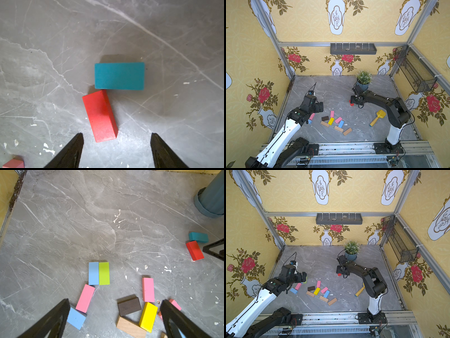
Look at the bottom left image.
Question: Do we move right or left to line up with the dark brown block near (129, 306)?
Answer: Right, no doubt.

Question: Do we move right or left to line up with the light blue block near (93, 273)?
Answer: Left, no doubt.

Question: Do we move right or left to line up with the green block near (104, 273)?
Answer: Left, no doubt.

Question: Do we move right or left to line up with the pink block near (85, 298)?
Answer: Left, no doubt.

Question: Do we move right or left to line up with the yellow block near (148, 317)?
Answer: Right, no doubt.

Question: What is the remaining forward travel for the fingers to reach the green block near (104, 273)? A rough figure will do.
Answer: Roughly 15 centimetres ahead of the tips.

